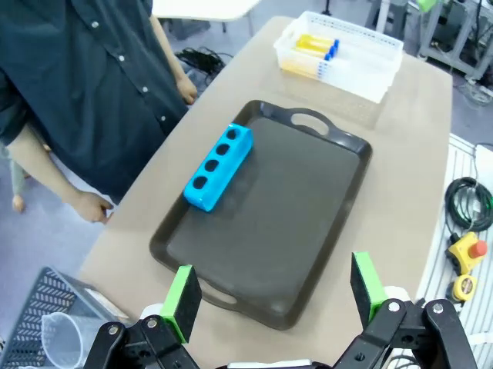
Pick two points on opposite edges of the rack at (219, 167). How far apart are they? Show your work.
Actual size ≈ 6.4 cm
Edges: (206, 157), (234, 175)
Apparent size = sqrt((234 - 206)^2 + (175 - 157)^2) = 33 px
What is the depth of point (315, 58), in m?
0.573
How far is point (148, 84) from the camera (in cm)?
59.6
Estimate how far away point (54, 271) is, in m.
0.361
